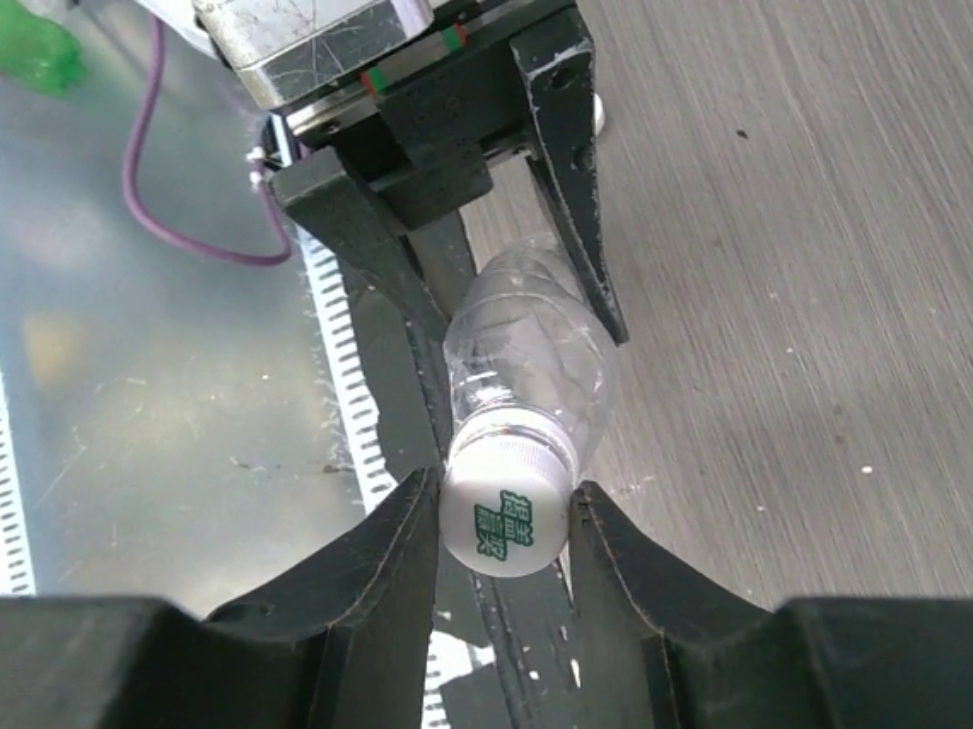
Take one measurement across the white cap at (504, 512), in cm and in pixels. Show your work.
Real size ≈ 3.8 cm
Edge pixels: (495, 576), (519, 411)
Size in pixels = √((519 − 495)² + (576 − 411)²) = 167 px
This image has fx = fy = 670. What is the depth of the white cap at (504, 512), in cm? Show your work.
Depth = focal length × real size ÷ size in pixels = 670 × 3.8 ÷ 167 = 15.2 cm
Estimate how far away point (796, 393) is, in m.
0.390
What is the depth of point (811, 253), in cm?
39.2
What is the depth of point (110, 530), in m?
0.549
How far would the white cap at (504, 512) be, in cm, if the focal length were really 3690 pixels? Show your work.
Depth = focal length × real size ÷ size in pixels = 3690 × 3.8 ÷ 167 = 84.0 cm
